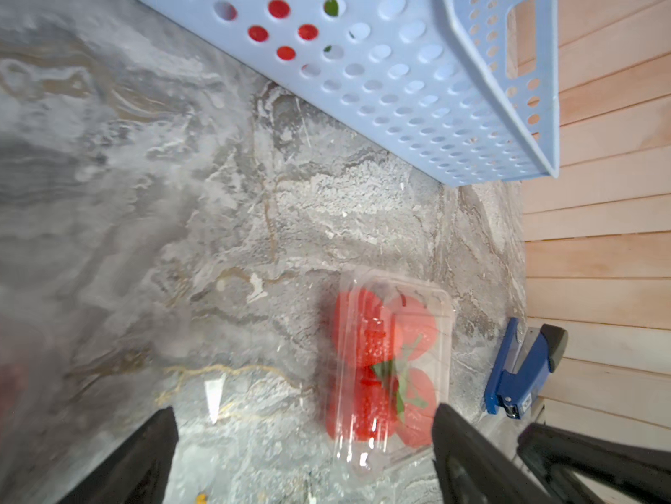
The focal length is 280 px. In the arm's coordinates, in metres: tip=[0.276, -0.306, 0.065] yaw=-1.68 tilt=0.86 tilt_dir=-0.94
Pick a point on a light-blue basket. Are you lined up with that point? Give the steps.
Light-blue basket: pixel (392, 64)
Where the gripper would land if lowered vertically: (235, 378)
Offset right in the picture ≈ 0.045 m
Offset up in the picture ≈ 0.133 m
Picture right, in the arm's axes = (cos(yaw), sin(yaw)) = (cos(-1.68), sin(-1.68)) = (-0.109, -0.994)
Picture up, in the arm's axes = (-sin(yaw), cos(yaw)) = (0.994, -0.109)
Move = offset right · picture right + offset up · picture up = 0.045 · (-0.109, -0.994) + 0.133 · (0.994, -0.109) = (0.127, -0.059) m
Goal = tip + move = (0.276, -0.306) + (0.127, -0.059) = (0.403, -0.365) m
Distance to move = √(0.127² + (-0.059)²) = 0.140 m
Lined up (within 0.02 m)? 0.140 ≥ 0.02, so no
